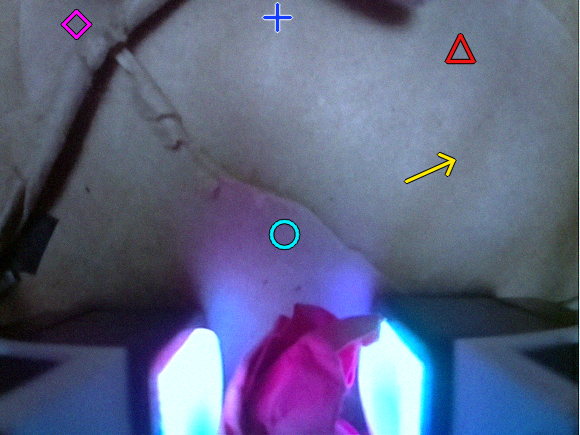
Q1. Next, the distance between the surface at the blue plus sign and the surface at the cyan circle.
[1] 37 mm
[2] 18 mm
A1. 1

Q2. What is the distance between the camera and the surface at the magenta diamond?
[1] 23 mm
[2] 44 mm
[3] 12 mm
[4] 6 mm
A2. 2

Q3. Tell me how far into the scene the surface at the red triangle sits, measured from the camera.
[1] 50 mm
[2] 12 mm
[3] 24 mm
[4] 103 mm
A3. 1

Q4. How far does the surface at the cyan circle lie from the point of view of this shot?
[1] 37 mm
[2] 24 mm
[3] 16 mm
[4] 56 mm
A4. 4

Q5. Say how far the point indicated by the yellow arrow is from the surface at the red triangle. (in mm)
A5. 20 mm

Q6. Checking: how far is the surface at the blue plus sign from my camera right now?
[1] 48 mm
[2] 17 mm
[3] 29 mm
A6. 1

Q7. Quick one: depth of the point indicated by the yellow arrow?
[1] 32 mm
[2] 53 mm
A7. 2

